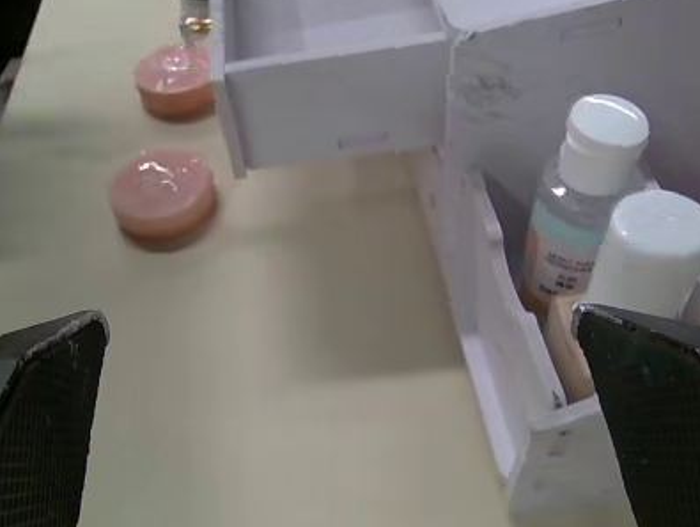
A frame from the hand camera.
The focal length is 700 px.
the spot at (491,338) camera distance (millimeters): 258
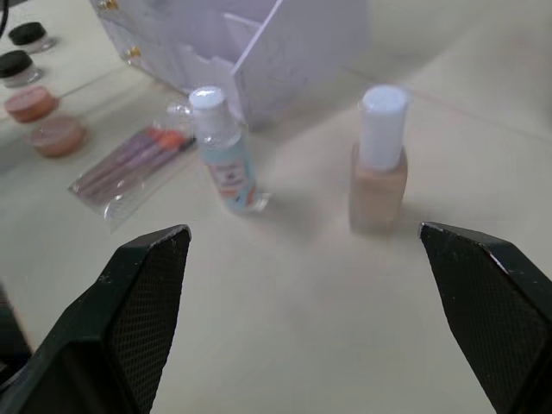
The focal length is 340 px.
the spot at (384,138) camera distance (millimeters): 186
